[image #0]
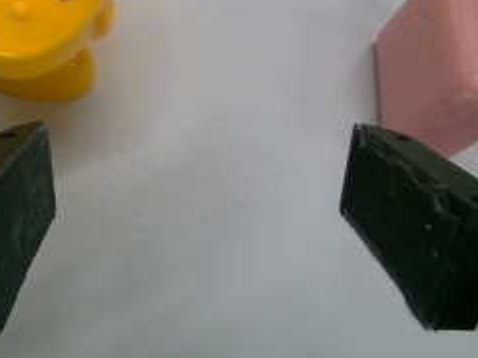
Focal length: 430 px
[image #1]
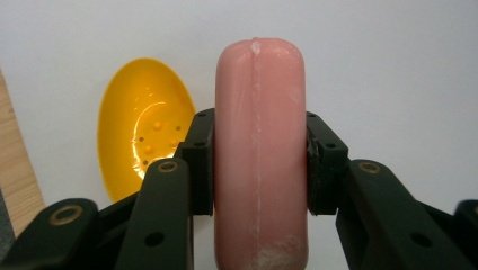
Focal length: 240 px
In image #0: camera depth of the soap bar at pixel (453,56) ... 0.177m.
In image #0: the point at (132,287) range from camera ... 0.146m.
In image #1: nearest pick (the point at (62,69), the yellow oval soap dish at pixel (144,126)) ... The yellow oval soap dish at pixel (144,126).
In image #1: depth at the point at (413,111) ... 0.247m.
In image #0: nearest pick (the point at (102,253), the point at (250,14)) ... The point at (102,253).
